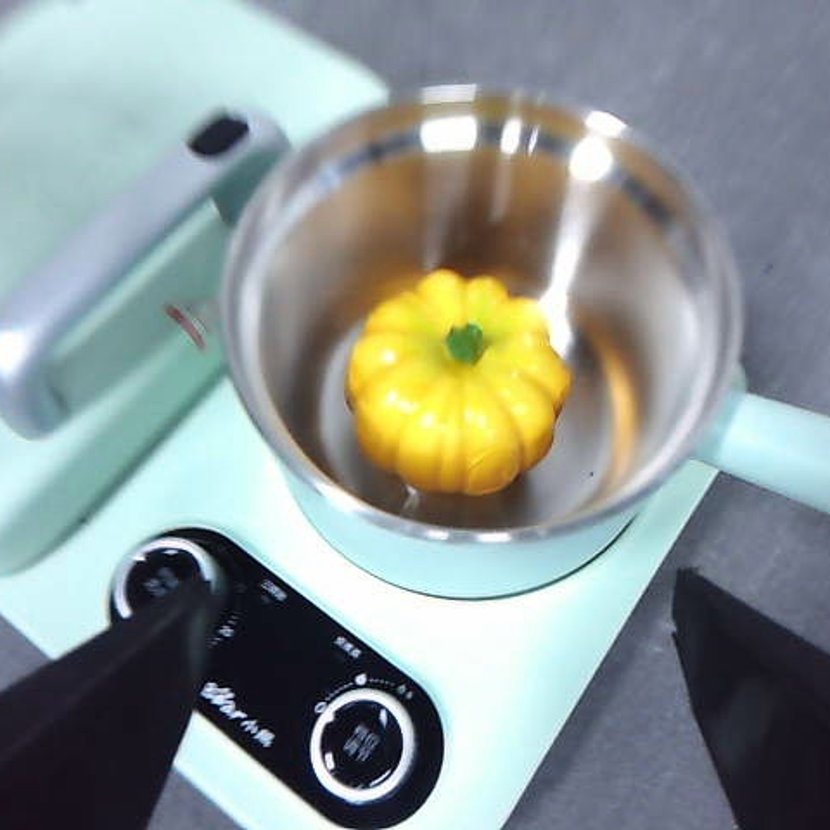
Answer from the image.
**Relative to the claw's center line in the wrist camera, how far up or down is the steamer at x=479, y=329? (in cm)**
up 0.4

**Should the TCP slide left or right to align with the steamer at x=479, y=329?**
right

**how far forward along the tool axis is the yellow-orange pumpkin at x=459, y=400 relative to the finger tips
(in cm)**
13.7

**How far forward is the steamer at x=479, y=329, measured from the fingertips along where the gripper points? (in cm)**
14.9

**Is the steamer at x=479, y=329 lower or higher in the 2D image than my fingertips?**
higher

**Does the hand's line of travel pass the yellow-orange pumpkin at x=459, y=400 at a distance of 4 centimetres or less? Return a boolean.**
true

